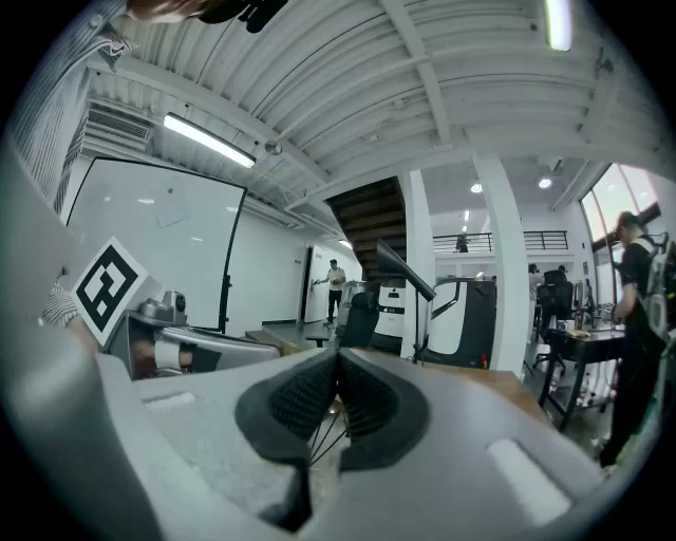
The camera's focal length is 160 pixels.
The camera is separated from the point at [408, 337] by 1.48m.
distance from the point at [468, 272] to the point at [338, 159] is roughly 6.13m
A string stretched from the point at [408, 337] to the point at [267, 246] would measure 3.16m.
Between the point at [392, 331] and the point at [468, 272], the one that lies farther from the camera is the point at [468, 272].
The point at [392, 331] and the point at [383, 206] are 1.95m apart.
